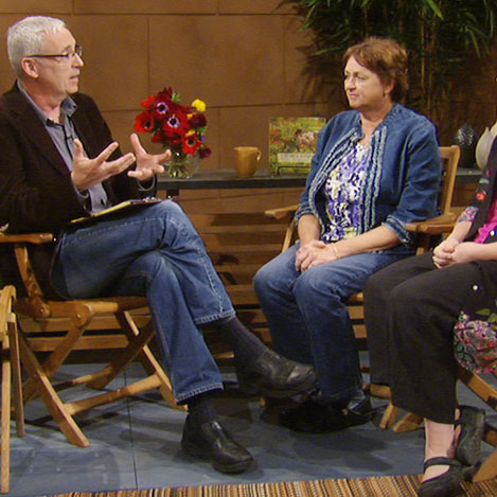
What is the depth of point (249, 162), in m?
4.36
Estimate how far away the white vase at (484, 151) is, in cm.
458.2
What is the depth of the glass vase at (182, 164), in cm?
431.2
